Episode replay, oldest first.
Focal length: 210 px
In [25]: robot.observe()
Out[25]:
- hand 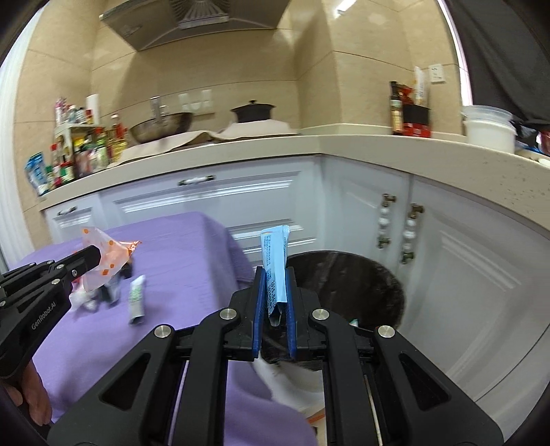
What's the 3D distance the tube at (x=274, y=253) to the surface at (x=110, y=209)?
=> Approximately 76.6 cm.
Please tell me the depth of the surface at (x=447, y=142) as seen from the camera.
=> 19.7 cm from the camera.
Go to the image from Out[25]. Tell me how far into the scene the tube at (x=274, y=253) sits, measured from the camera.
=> Roughly 13.1 cm.
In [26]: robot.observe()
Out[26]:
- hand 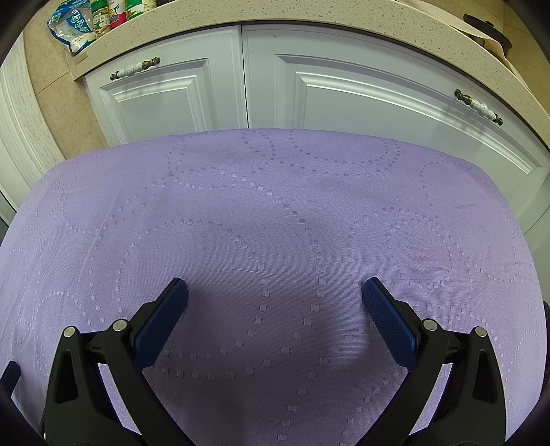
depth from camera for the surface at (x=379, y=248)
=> About 12.0 cm.
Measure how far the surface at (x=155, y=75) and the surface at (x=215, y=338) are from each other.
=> Somewhere around 39.4 cm.
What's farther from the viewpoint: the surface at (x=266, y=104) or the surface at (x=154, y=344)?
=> The surface at (x=266, y=104).
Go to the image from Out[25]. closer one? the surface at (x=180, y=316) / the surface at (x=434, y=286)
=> Looks like the surface at (x=180, y=316).
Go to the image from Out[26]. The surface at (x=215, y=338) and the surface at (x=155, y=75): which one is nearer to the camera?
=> The nearer one is the surface at (x=215, y=338).
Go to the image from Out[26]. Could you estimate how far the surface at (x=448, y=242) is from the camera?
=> I'd say 11.9 cm.
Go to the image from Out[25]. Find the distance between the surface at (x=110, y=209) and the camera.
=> The depth is 60.0 cm.
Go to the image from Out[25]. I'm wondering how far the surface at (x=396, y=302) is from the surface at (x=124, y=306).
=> That's roughly 41.7 cm.
